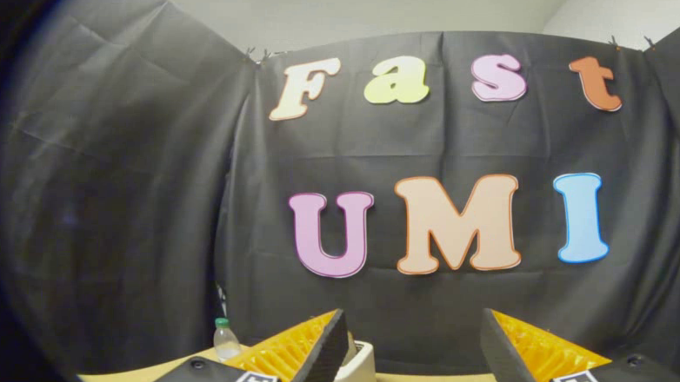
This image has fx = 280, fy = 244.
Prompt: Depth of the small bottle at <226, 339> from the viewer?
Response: Around 51.4 centimetres

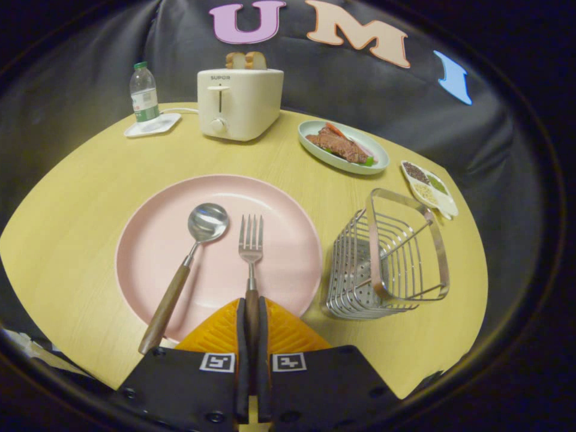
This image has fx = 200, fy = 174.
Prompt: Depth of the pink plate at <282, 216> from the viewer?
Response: Around 22.7 centimetres

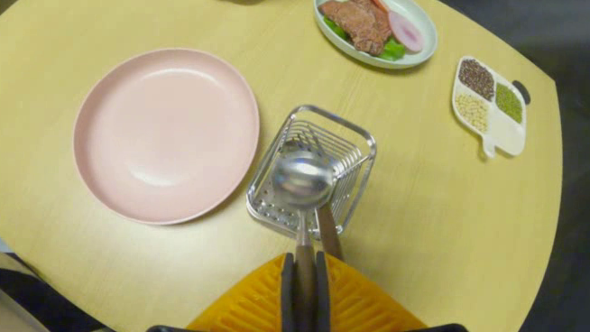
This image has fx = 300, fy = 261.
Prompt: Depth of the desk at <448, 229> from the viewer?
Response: Around 32.3 centimetres

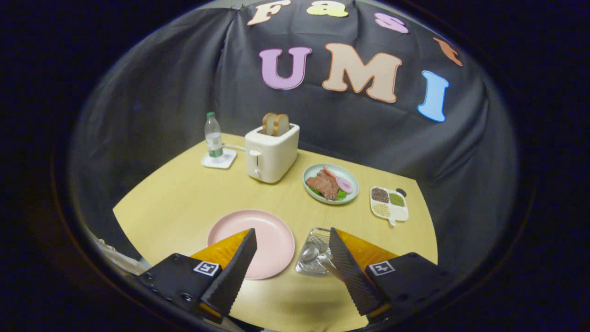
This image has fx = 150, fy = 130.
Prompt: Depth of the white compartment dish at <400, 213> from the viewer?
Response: Around 39.9 centimetres

